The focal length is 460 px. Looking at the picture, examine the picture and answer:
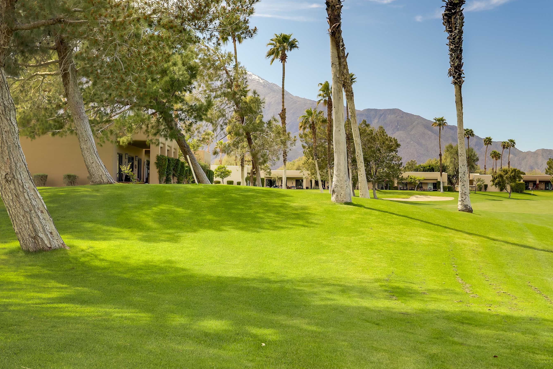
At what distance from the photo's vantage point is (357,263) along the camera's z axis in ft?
37.2

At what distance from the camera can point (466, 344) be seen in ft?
19.3

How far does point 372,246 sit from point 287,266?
3.43m

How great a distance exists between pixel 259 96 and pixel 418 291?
112 ft

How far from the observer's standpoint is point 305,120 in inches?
2367

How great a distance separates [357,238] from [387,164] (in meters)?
37.5

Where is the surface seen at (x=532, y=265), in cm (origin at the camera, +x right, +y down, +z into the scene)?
(681, 216, 1179)

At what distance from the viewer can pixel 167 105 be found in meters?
28.2

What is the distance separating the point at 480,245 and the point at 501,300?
19.3 feet

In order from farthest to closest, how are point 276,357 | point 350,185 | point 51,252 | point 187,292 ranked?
point 350,185 → point 51,252 → point 187,292 → point 276,357

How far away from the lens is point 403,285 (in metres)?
9.49

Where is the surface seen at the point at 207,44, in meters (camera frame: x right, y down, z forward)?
(-2.04, -4.21, 14.07)

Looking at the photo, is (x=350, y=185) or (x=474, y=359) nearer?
(x=474, y=359)

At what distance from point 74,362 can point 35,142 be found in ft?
110

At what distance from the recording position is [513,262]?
39.8 ft

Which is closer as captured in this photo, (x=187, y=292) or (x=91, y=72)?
(x=187, y=292)

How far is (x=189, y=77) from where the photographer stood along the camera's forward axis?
91.6 ft

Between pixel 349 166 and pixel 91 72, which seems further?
pixel 349 166

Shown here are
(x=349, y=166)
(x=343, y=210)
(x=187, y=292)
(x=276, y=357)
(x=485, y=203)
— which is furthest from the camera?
(x=485, y=203)

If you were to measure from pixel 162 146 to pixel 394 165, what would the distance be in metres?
24.8

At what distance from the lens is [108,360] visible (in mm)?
4846

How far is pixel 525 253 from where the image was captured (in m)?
13.3

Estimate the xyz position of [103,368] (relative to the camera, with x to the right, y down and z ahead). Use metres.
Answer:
(-1.66, 1.78, 4.61)
